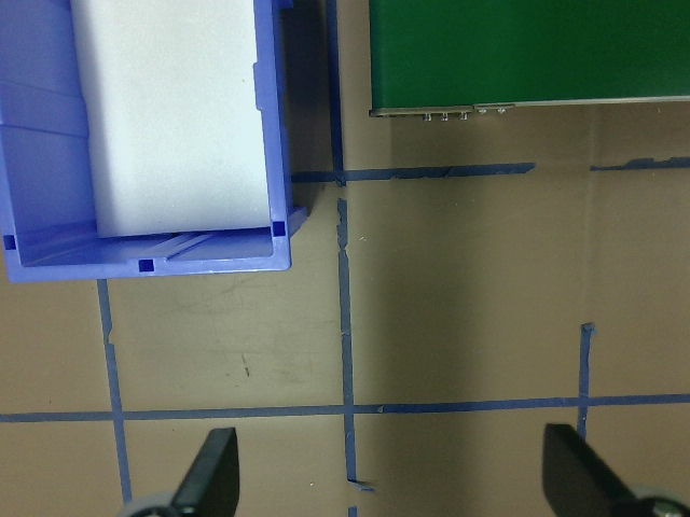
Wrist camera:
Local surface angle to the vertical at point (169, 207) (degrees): 89
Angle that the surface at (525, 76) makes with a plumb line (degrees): 89
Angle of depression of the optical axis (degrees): 80
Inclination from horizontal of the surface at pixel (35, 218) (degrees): 88
